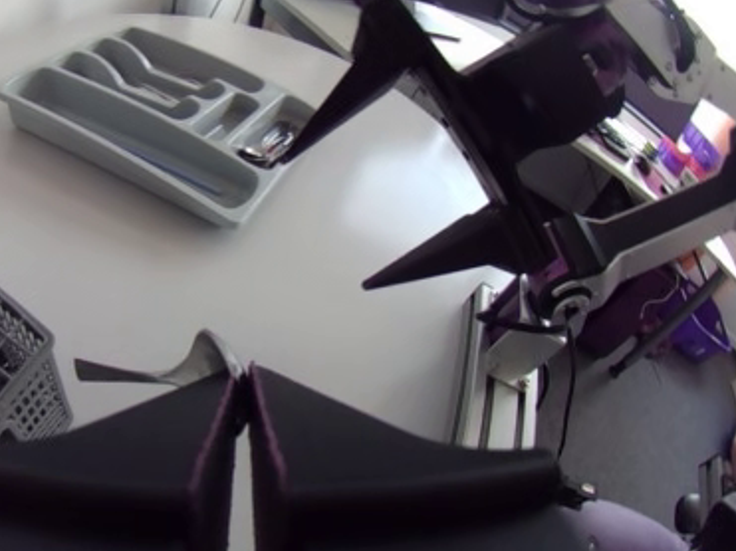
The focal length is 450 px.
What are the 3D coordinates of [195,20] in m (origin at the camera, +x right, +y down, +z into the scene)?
(-0.327, -0.536, 0.776)

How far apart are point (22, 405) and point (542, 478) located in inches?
9.11

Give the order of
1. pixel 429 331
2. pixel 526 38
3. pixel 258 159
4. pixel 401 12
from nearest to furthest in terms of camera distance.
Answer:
1. pixel 526 38
2. pixel 401 12
3. pixel 429 331
4. pixel 258 159

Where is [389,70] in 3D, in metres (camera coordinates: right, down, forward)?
(0.015, -0.101, 0.209)

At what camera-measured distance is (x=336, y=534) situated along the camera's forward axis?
0.040 metres

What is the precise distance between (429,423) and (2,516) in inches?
15.64

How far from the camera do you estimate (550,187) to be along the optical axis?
226.4cm

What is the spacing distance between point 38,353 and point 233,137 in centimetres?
36.3

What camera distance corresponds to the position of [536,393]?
0.428 meters

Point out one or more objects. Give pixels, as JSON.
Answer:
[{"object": "tray", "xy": [74, 110]}, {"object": "metal spoon", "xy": [189, 361]}]

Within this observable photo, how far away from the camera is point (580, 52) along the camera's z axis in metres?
0.151

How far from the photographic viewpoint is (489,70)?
0.188 metres

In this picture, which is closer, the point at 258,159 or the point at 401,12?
the point at 401,12

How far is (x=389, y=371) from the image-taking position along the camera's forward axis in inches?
16.41

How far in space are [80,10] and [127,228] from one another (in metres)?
0.774

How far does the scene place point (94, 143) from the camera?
0.382m

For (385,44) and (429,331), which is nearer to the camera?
(385,44)

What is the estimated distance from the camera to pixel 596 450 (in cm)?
147.2
